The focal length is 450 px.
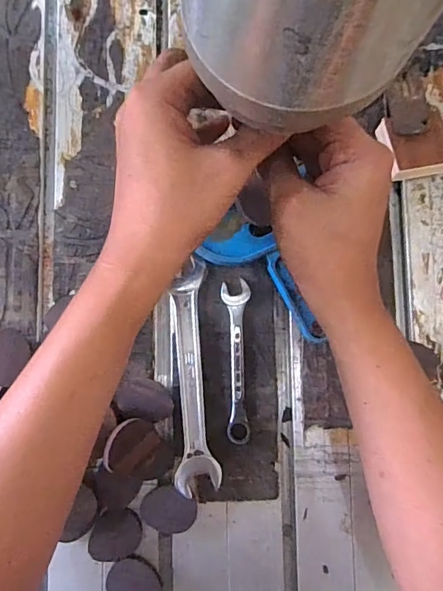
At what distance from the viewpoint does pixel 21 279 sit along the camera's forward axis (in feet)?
1.226

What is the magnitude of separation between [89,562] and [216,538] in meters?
0.104

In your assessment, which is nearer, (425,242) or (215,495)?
(215,495)

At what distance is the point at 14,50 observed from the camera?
1.319ft

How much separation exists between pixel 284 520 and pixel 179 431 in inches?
4.57

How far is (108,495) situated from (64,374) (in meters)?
0.163

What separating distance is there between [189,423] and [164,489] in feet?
0.199

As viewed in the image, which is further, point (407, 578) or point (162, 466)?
point (162, 466)

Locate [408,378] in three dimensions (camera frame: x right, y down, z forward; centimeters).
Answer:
(10.7, 4.8, 26.9)

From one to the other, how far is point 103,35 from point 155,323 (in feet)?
0.859

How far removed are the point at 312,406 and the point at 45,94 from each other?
1.175ft

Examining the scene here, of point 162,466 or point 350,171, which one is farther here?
point 162,466

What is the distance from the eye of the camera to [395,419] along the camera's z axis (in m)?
0.270

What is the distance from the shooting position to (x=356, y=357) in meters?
0.275

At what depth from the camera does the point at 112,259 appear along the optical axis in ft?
0.760

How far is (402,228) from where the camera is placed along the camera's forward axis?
409 millimetres

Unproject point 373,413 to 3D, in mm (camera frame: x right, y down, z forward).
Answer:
(90, 71, 278)

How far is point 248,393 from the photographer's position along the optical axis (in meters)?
0.372

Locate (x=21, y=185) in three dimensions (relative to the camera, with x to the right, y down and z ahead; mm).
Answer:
(-174, -95, 386)

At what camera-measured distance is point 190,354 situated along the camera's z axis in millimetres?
367

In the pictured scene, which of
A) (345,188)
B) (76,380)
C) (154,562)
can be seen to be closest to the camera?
(76,380)

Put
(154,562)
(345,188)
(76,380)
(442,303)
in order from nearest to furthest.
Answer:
(76,380) < (345,188) < (154,562) < (442,303)

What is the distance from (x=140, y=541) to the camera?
351 mm
